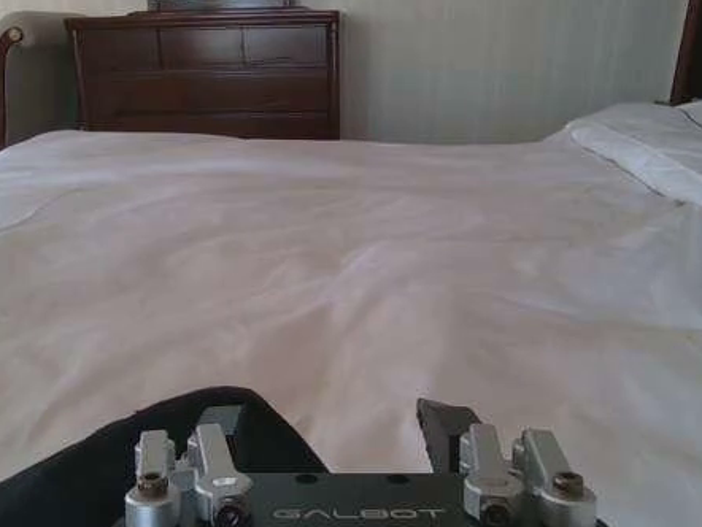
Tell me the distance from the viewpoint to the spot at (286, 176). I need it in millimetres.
869 millimetres.
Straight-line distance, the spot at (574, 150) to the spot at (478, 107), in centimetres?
204.4 centimetres.
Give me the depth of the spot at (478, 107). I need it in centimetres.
311.5 centimetres.
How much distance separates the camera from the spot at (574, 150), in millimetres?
1162 millimetres.
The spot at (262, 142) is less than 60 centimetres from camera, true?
No.
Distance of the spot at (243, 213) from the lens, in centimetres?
71.7 centimetres.
